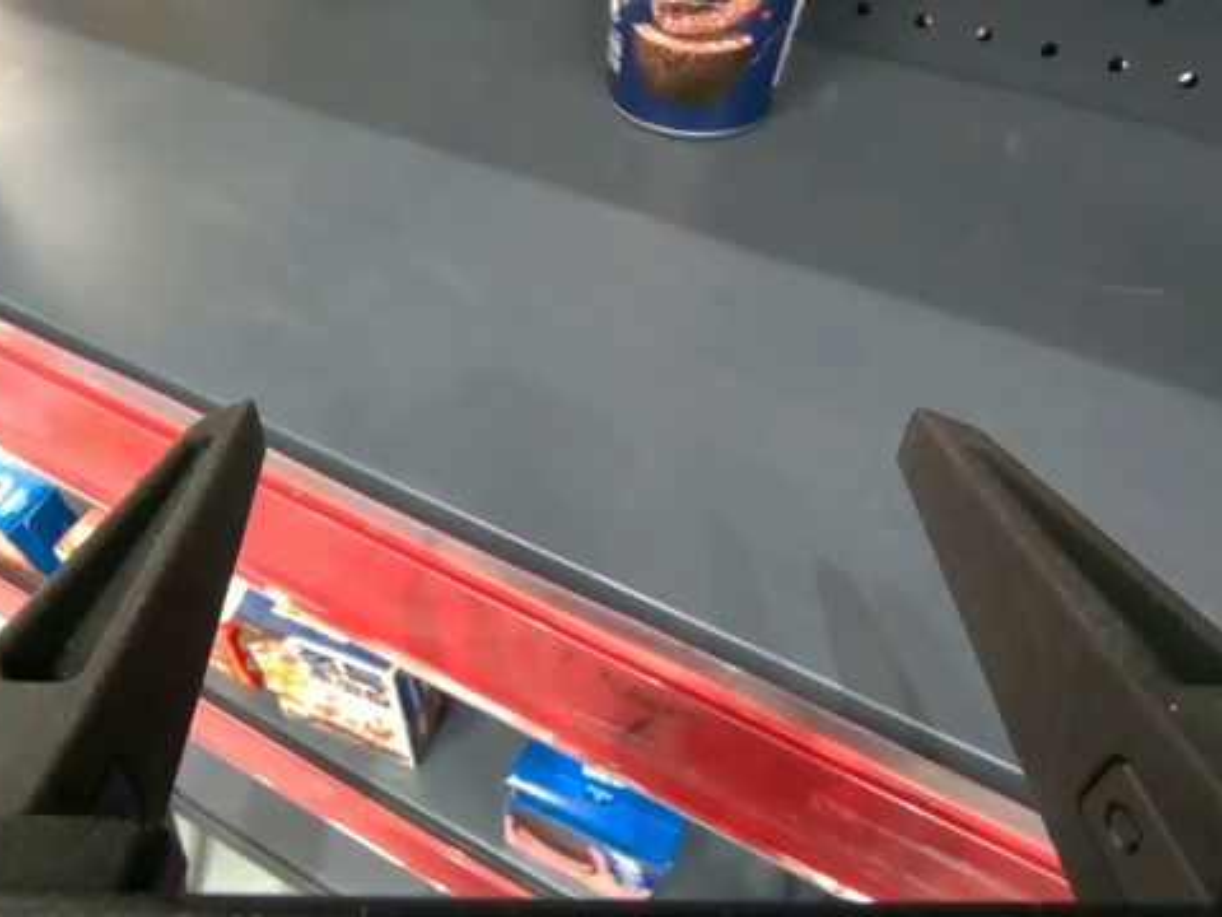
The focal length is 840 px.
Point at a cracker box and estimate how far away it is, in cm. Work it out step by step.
Location: (586, 824)
Opposite edges: (508, 785), (667, 865)
Size in pixels = sqrt((667 - 508)**2 + (865 - 785)**2) = 178 px
Real size ~ 9.3 cm
Depth = focal length * real size / size in pixels = 840 * 9.3 / 178 = 43.9 cm
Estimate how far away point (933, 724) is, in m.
0.20
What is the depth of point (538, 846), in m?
0.50
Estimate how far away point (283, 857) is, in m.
0.81
